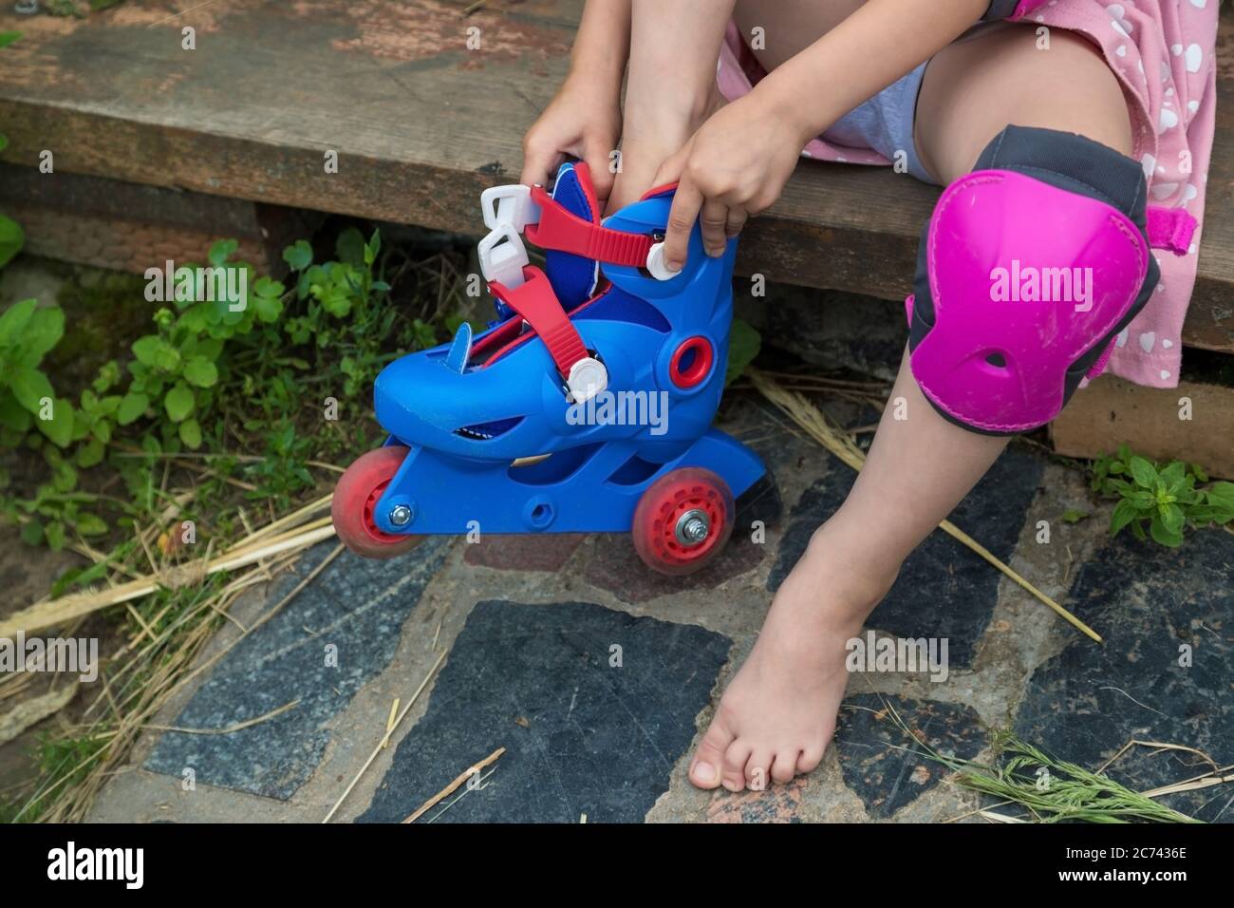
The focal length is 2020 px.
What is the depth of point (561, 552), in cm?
126.2
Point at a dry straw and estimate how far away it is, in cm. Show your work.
Pixel: (856, 463)
Endpoints: (745, 370), (1101, 640)
Apparent span = √((1101 − 745)² + (640 − 370)²) = 447 px
Real span ≈ 29.3 cm
Distance = focal length × real span ÷ apparent span = 2020 × 29.3 ÷ 447 = 132.4 cm
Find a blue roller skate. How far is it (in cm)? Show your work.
Pixel: (566, 393)
Endpoints: (365, 556), (736, 249)
Apparent span = √((736 − 365)² + (556 − 249)²) = 482 px
Real span ≈ 26.9 cm
Distance = focal length × real span ÷ apparent span = 2020 × 26.9 ÷ 482 = 112.7 cm
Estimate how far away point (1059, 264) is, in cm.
98.5
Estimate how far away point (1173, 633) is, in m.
1.15
